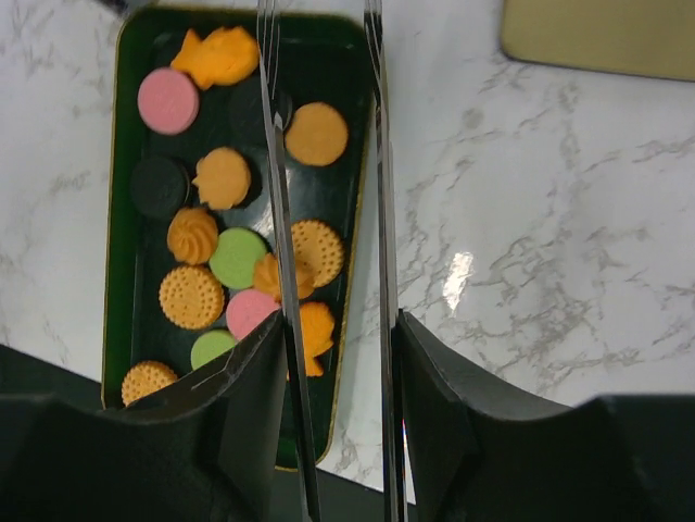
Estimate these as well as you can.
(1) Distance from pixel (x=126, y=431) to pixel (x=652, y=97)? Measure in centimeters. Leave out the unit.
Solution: 33.4
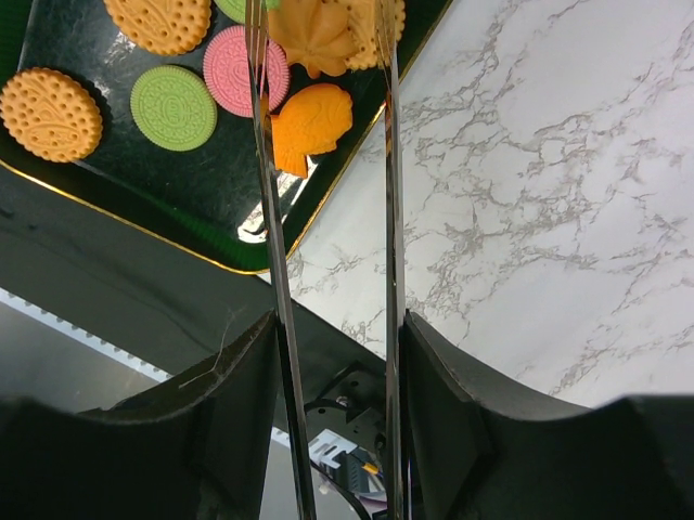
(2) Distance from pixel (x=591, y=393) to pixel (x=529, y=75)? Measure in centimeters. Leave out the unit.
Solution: 28.8
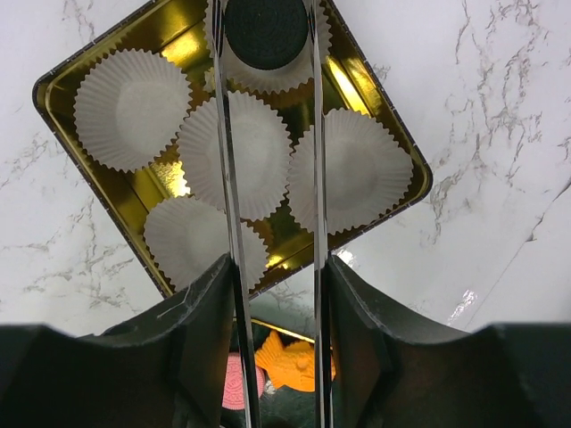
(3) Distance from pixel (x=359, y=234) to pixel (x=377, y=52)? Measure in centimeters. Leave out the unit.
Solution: 12.7
